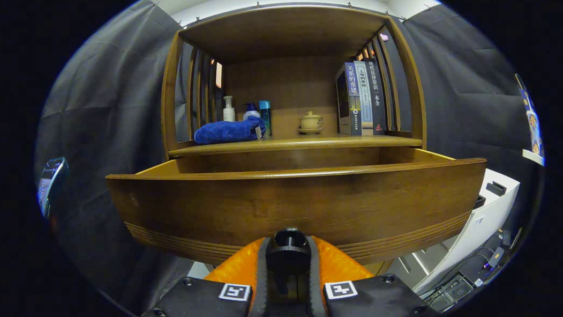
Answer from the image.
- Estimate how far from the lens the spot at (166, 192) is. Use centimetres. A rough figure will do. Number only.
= 15
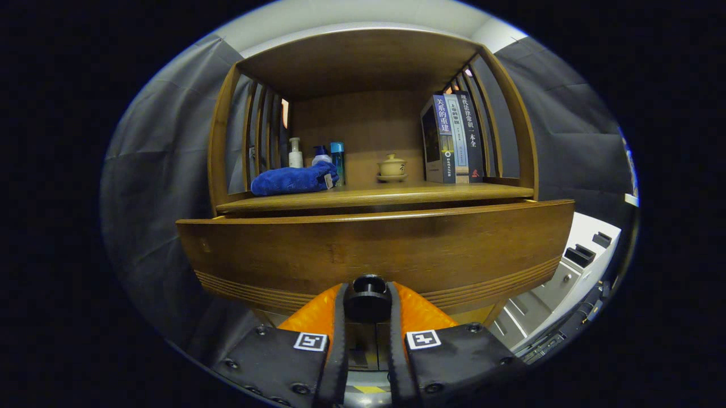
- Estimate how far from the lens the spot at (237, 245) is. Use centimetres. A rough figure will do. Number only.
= 15
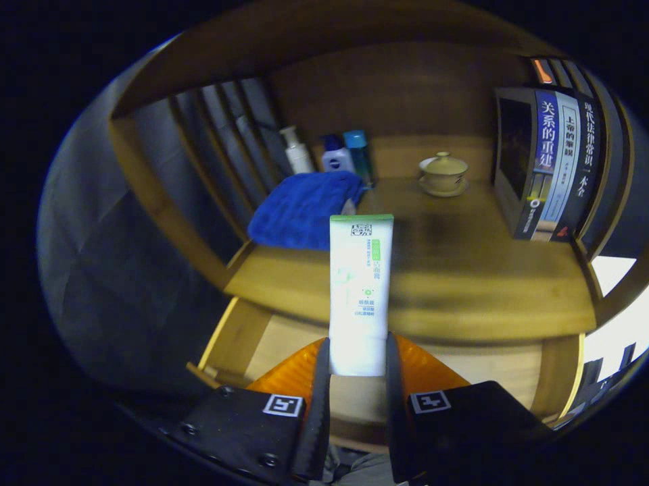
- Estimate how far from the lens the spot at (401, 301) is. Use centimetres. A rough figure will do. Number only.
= 23
